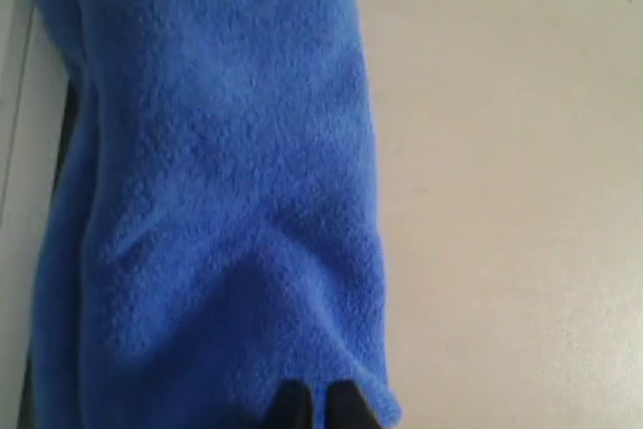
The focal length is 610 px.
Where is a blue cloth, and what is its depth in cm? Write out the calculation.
Location: (210, 270)
Edge pixels: (39, 265), (381, 251)
Span in pixels = √((381 − 39)² + (265 − 251)²) = 342 px
True span ≈ 7.8 cm
Depth = focal length × true span ÷ span in pixels = 610 × 7.8 ÷ 342 = 13.9 cm
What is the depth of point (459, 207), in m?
0.20
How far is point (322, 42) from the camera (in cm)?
14.1
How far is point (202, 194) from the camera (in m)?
0.13
